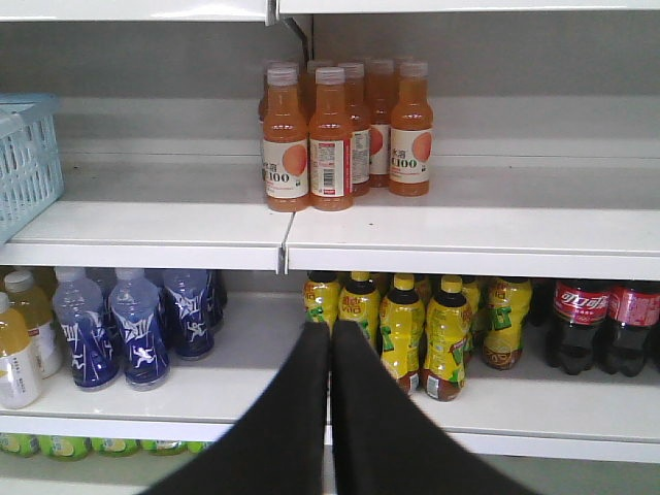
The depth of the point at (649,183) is 0.824 metres.
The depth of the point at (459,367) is 0.778 metres.
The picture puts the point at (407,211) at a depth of 0.737 metres.
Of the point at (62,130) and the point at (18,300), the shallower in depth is the point at (18,300).
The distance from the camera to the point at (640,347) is 0.814 metres.
